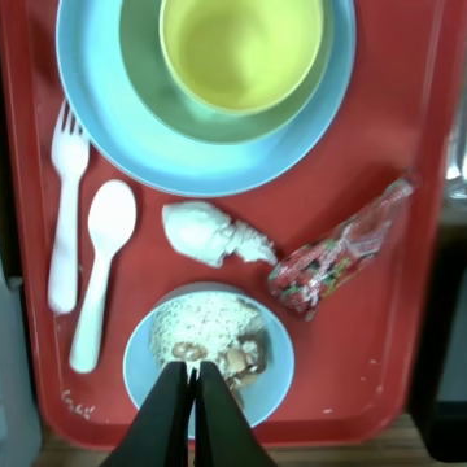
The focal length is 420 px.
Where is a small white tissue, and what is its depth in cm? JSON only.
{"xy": [204, 235], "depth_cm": 28.6}
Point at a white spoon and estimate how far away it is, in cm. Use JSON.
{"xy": [112, 215], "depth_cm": 30.1}
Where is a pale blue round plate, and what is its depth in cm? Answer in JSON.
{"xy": [190, 167], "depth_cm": 29.2}
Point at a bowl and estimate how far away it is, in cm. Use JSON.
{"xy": [265, 393], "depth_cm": 31.7}
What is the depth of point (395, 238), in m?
0.32
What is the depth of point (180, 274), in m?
0.32
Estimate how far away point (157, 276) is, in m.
0.32
